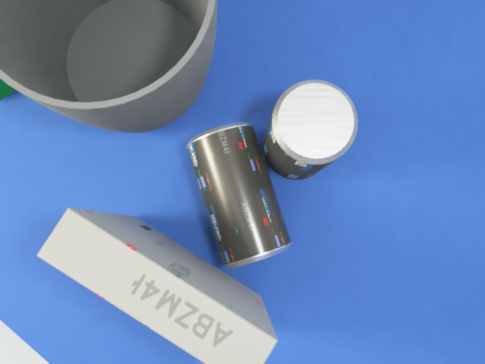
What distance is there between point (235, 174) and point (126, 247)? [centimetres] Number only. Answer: 15.2
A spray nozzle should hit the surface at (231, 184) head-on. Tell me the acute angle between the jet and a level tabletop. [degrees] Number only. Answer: 83
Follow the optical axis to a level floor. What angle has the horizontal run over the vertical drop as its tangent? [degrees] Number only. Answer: 6
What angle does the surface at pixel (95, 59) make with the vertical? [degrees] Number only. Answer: 90
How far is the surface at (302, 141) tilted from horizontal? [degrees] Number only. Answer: 0
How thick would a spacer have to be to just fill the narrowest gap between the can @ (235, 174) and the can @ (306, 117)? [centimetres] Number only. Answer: 0.4
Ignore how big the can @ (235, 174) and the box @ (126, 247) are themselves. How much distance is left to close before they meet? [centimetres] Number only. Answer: 0.8
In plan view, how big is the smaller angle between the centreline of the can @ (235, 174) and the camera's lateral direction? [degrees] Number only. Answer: 72
